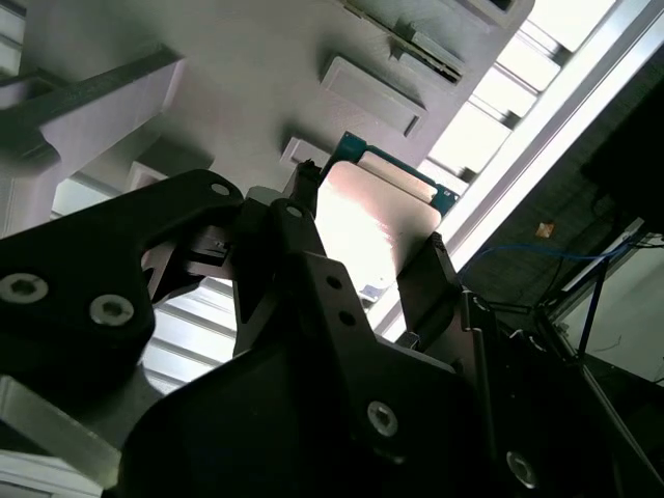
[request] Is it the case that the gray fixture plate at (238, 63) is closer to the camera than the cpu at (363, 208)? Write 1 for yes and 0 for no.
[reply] 0
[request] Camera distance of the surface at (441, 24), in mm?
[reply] approximately 203 millimeters
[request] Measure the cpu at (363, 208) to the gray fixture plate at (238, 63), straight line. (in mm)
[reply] approximately 123 millimeters
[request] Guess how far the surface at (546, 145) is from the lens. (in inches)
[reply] approximately 9.5 inches
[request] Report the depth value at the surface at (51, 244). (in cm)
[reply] approximately 7.2 centimeters
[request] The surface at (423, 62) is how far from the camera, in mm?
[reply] approximately 193 millimeters
